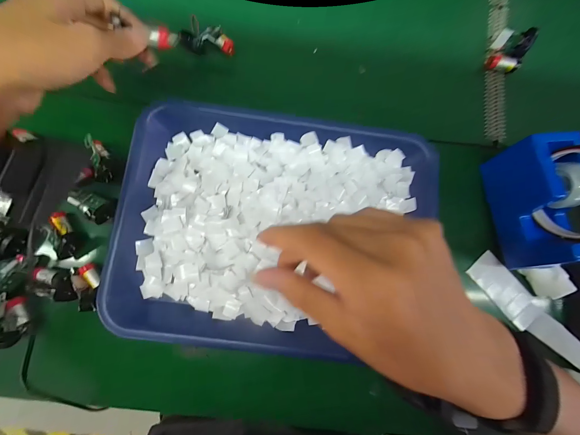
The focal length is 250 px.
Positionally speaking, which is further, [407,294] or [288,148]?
[288,148]

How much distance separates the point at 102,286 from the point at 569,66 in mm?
697

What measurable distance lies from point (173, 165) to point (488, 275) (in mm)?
398

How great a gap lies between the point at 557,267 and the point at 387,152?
22.4 centimetres

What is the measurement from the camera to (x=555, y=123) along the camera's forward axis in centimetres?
38.4

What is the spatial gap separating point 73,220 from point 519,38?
597 millimetres

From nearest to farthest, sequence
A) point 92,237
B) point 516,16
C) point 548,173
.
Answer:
point 548,173
point 92,237
point 516,16

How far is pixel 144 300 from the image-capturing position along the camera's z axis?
27.6cm

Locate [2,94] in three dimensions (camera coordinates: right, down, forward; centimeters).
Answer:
(-17.8, -7.6, 15.7)

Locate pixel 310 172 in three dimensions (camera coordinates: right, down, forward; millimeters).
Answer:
(24, -53, 293)

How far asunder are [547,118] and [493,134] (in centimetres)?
16.5

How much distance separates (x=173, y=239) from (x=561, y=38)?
2.153ft

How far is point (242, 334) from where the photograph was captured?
0.917 ft

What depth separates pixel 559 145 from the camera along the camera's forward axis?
237 millimetres

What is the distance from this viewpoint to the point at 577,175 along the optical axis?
0.797 ft

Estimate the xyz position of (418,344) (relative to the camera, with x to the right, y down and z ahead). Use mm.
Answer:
(59, 58, 116)

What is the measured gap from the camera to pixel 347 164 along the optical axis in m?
0.302

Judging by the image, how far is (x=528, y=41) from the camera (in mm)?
327

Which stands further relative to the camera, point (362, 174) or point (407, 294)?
point (362, 174)

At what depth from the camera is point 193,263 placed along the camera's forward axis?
0.275m

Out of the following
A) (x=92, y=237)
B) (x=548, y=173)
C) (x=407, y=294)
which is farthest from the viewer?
(x=92, y=237)

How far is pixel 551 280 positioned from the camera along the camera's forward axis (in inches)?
11.25

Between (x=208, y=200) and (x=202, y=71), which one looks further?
(x=202, y=71)
